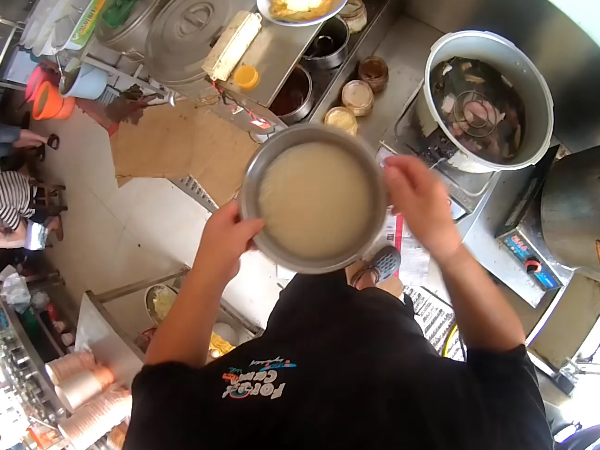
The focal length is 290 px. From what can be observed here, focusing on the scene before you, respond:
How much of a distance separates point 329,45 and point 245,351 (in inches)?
27.20

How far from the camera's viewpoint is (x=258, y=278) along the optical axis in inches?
58.16

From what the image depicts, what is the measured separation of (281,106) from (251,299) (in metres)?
1.09

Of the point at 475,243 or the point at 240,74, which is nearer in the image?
the point at 240,74

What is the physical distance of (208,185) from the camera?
1.49 metres

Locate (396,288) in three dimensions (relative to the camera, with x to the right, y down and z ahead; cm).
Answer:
(44.8, 29.7, 126.5)

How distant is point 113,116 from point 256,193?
1.87 metres

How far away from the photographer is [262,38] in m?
0.44

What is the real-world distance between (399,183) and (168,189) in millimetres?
1530

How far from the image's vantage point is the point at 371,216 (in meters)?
0.39

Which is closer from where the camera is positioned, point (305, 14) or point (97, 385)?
point (305, 14)

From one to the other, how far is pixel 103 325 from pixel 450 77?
52.49 inches

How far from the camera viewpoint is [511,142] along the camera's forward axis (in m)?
0.48

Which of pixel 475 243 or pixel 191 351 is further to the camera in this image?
pixel 475 243

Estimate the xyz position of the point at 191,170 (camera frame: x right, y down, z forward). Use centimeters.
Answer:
(-60.8, -30.8, 151.8)

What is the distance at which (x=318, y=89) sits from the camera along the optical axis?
0.65 meters

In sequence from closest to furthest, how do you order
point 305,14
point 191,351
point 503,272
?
point 191,351 → point 305,14 → point 503,272

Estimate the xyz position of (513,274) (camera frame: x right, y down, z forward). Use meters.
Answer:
(0.706, 0.165, 0.747)

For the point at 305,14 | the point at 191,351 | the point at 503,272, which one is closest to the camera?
the point at 191,351

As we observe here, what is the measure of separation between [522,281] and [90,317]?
63.28 inches

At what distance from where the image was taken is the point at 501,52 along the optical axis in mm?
405

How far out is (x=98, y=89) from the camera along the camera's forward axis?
1.64m

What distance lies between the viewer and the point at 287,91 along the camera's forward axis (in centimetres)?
65.3
